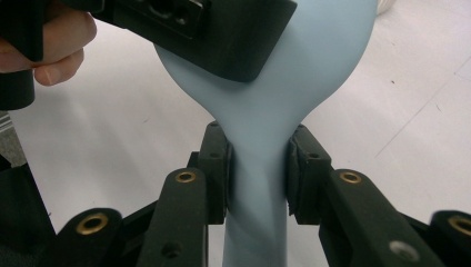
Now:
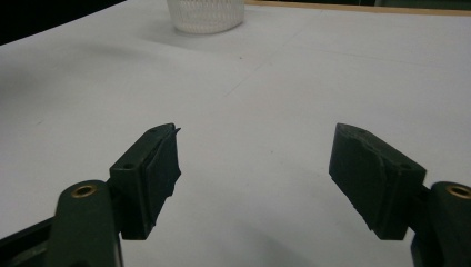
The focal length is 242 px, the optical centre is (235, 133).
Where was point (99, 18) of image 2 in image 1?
out of view
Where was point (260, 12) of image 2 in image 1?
out of view
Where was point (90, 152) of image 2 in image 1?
hidden
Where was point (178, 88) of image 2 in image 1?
[310, 115]
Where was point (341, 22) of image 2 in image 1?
out of view
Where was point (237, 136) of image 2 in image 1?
hidden
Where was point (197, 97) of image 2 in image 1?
[338, 142]
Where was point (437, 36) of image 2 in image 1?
out of view
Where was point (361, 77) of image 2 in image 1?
out of view
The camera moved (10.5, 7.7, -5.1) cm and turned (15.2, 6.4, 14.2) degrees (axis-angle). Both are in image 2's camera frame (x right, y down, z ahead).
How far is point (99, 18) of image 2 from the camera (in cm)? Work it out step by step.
Same point in image 1: out of view, so can't triangulate
Estimated depth ≈ 52.5 cm
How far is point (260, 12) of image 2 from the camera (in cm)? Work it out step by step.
Same point in image 1: out of view, so can't triangulate
Estimated depth ≈ 42.1 cm
